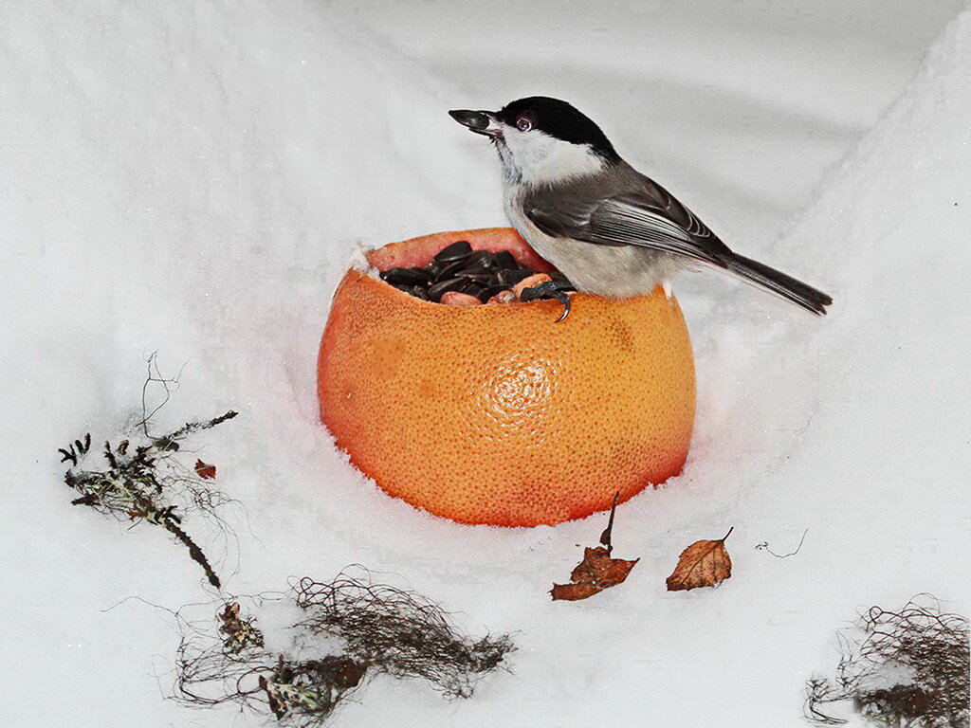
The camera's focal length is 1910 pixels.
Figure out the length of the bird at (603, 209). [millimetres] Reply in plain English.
Maybe 126 mm.

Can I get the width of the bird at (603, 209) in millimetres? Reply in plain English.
I'd put it at 46 mm.

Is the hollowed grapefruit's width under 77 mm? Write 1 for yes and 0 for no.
0

